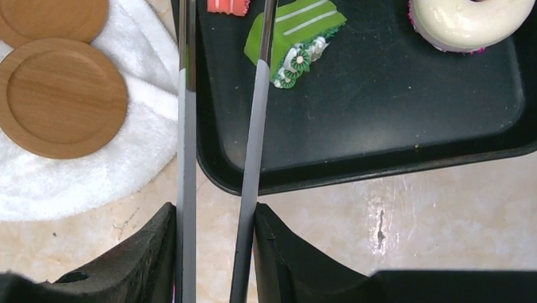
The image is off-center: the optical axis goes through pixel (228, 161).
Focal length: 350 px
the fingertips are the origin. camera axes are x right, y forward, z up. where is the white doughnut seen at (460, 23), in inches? (5.8, 2.4, 4.2)
